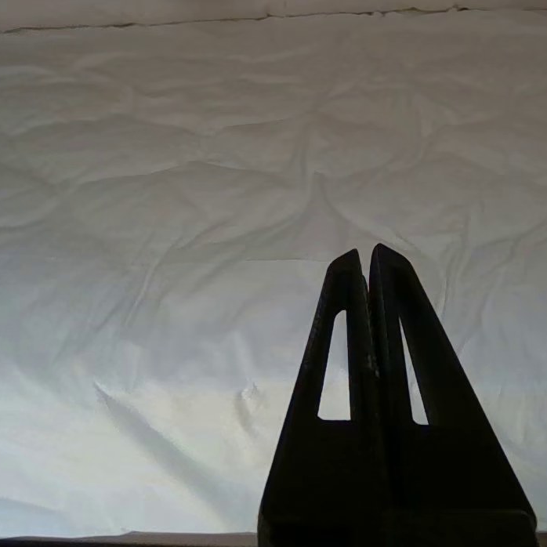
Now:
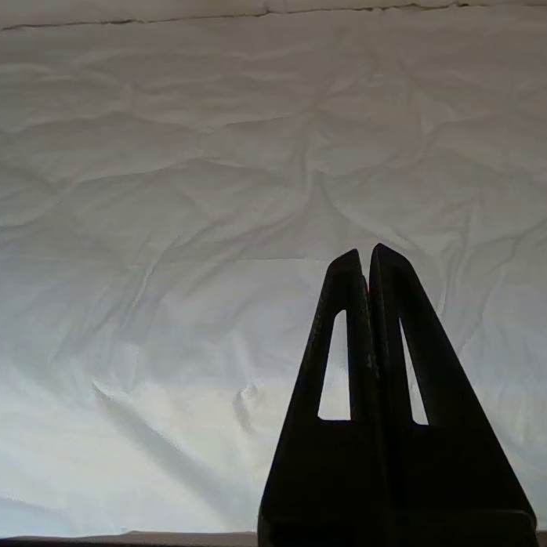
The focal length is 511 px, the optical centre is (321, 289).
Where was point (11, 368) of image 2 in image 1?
[13, 368]
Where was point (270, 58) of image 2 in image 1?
[271, 61]
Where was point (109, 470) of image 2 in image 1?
[110, 470]
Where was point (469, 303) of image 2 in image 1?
[468, 304]
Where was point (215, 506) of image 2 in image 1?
[215, 506]
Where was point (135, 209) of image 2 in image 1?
[136, 210]
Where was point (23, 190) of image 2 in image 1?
[25, 191]
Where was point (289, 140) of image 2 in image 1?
[290, 142]
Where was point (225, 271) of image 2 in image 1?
[226, 272]
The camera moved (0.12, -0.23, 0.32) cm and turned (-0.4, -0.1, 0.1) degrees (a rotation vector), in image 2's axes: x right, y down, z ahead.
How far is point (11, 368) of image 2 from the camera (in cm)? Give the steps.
In image 1: (13, 368)
Lens distortion: small
Corrected for the turn = (13, 368) rotated by (0.4, 0.1, -0.1) degrees = (15, 365)
Shift in x = 15 - 11 = 4 px, too small to triangulate
Depth by eye ≈ 45.0 cm
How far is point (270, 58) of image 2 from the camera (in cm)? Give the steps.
In image 1: (271, 61)
Lens distortion: small
Corrected for the turn = (271, 61) rotated by (0.4, 0.1, -0.1) degrees = (271, 57)
Shift in x = 271 - 270 = 1 px, too small to triangulate
Depth by eye ≈ 89.8 cm
